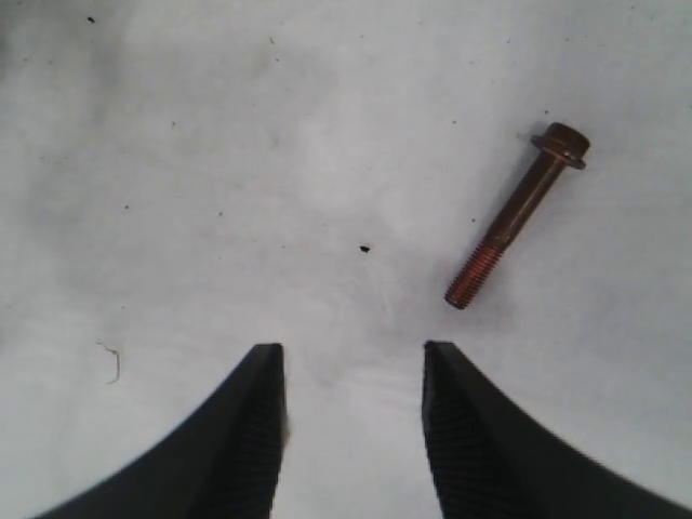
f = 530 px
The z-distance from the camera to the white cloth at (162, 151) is 22.8 centimeters.
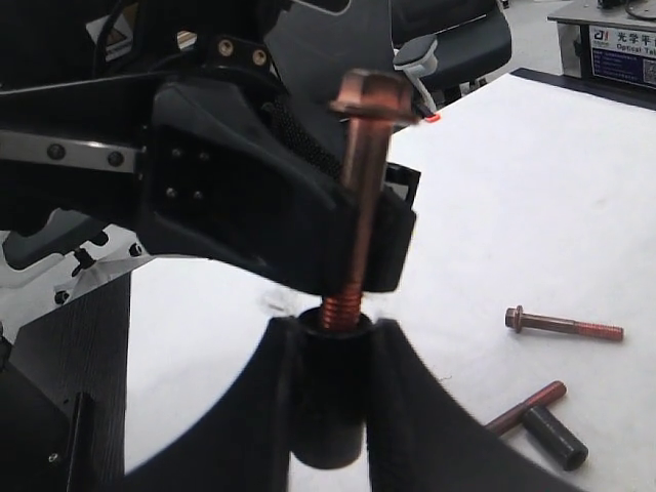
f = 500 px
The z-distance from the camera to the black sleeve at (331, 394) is 10.7 centimeters.
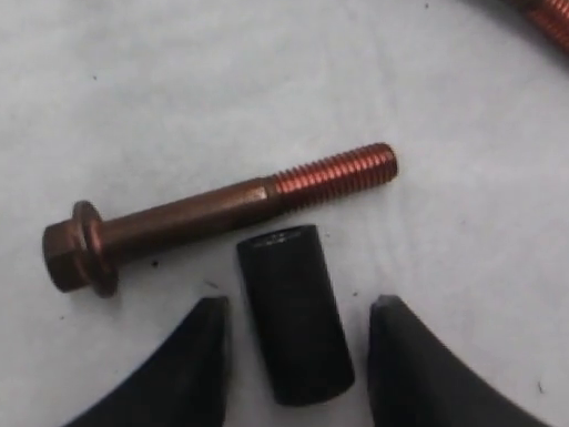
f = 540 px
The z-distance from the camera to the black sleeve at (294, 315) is 11.0 centimeters.
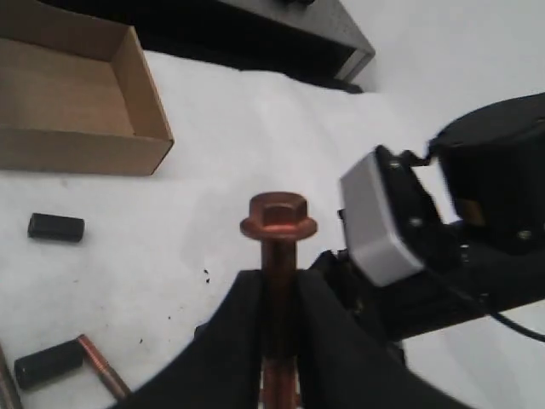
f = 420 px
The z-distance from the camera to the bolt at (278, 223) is 9.9 centimeters.
